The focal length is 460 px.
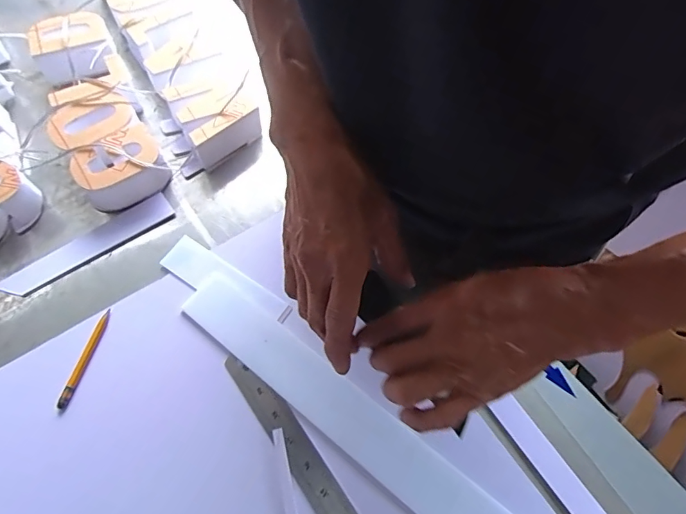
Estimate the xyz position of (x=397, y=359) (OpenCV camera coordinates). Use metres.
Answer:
(0.037, 0.070, 0.315)

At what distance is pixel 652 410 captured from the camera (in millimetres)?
1065

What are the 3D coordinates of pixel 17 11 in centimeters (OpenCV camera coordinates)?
(-43.0, -32.4, 61.1)

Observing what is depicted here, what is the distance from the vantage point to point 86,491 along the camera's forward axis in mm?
391

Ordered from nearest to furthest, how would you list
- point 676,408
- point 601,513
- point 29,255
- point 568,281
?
point 568,281 → point 601,513 → point 29,255 → point 676,408

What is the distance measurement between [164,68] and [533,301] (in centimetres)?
45.7

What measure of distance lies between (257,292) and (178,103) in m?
0.23

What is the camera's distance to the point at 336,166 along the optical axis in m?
0.30

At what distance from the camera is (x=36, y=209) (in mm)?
477

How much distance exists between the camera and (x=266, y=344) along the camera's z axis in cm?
43.8

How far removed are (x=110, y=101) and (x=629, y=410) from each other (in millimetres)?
1220

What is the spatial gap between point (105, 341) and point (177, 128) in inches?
9.94

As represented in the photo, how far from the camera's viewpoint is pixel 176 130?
53.2cm

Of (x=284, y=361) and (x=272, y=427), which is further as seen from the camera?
(x=284, y=361)

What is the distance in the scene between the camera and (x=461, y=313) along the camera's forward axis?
0.29m

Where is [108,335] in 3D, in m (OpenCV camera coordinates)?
(-0.219, 0.074, 0.433)

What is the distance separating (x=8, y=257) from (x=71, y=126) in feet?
0.49

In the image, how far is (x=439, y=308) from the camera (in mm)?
300

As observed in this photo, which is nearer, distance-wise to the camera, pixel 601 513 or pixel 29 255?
pixel 601 513

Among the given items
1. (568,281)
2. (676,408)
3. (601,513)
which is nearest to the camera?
(568,281)

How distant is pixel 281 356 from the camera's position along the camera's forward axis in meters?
0.45

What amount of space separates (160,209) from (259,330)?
0.564ft
